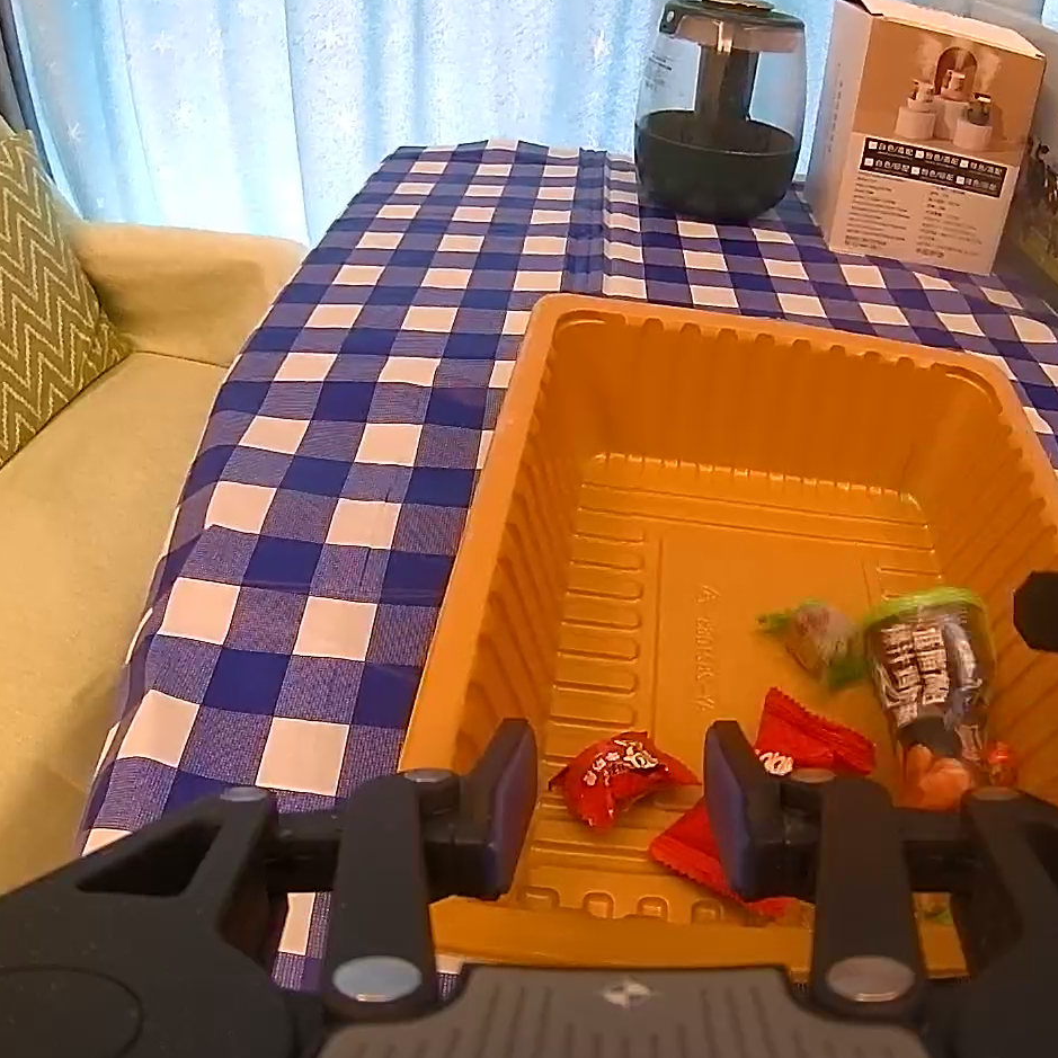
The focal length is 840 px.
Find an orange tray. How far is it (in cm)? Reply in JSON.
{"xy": [687, 474], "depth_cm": 37.6}
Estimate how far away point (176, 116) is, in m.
0.948
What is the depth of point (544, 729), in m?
0.274
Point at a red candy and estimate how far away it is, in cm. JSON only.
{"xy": [612, 774], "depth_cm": 24.5}
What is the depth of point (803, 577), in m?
0.337
